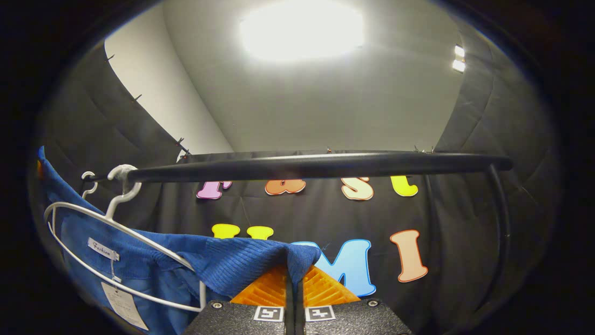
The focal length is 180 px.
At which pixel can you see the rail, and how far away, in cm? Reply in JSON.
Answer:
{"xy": [314, 166], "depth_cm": 11.3}

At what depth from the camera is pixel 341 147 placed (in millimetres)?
2614

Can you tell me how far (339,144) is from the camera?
2568mm

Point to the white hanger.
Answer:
(110, 220)

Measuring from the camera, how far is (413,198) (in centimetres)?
76.9

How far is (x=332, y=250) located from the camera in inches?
24.40

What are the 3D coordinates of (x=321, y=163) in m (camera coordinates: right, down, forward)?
(0.016, -0.003, 0.113)

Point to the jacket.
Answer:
(164, 262)

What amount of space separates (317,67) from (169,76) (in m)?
1.508

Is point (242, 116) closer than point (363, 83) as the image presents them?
No

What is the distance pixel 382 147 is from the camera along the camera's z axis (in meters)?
2.508

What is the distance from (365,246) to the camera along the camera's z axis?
1.989ft

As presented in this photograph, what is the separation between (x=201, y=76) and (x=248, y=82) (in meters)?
0.588

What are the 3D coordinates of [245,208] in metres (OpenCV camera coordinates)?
(-0.276, 0.242, 0.858)

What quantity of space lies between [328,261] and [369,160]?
63.6cm

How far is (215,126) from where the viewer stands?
215.8cm

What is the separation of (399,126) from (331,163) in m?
2.501

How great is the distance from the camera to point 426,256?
1.670 feet

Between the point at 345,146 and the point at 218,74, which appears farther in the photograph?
the point at 345,146
